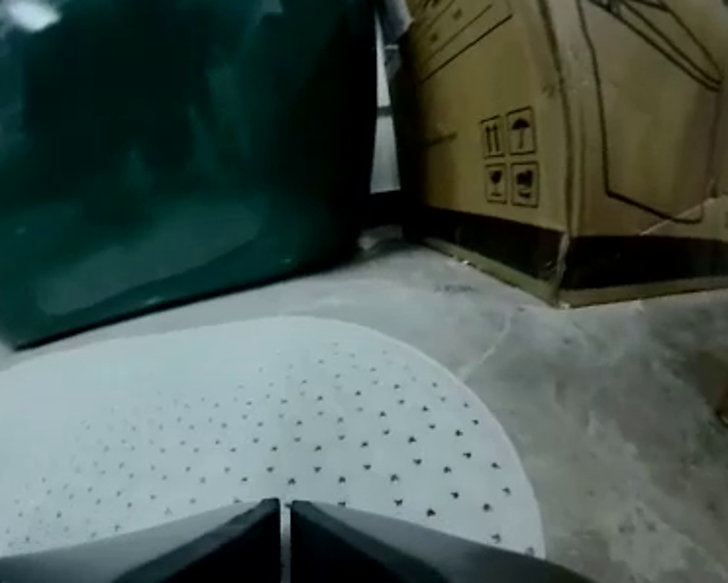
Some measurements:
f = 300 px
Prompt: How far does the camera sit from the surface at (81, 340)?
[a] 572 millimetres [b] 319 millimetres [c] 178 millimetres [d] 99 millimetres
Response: [b] 319 millimetres

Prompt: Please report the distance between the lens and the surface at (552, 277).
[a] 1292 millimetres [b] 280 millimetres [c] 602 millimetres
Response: [b] 280 millimetres

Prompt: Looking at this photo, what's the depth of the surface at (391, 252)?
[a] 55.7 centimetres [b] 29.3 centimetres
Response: [a] 55.7 centimetres

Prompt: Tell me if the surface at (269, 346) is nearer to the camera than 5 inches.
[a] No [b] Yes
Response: [a] No

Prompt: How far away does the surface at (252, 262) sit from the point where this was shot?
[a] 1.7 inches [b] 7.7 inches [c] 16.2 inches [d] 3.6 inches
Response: [c] 16.2 inches

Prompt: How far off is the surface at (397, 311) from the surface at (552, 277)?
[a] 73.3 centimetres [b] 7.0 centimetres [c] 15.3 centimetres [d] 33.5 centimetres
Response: [c] 15.3 centimetres

